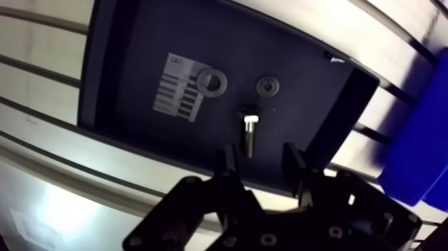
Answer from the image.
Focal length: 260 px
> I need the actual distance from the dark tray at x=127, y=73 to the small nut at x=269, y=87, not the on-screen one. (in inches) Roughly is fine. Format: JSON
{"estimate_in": 4}
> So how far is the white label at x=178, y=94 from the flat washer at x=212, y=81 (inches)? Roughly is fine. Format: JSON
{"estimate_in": 1}
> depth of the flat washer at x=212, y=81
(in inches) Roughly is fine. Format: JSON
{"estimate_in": 8}
